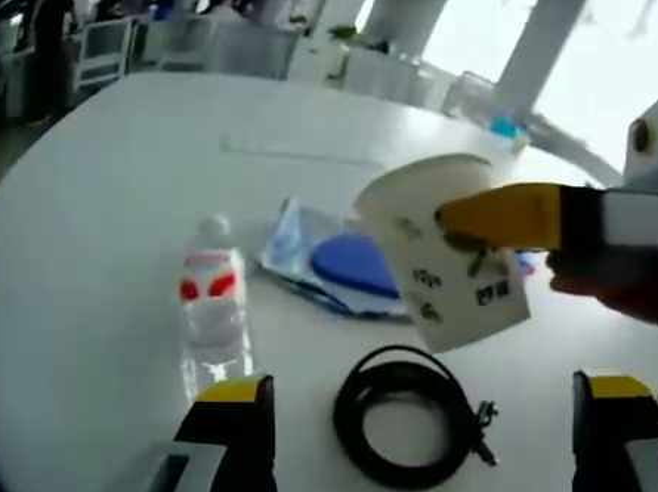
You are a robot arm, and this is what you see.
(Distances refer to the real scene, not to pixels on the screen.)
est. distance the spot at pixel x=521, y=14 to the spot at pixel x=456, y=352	361 cm
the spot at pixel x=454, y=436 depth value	19 cm
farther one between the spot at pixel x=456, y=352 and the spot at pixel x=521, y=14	the spot at pixel x=521, y=14
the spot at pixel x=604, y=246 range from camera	8 cm
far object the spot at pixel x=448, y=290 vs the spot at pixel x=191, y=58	the spot at pixel x=191, y=58
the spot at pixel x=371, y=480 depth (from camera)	17 cm
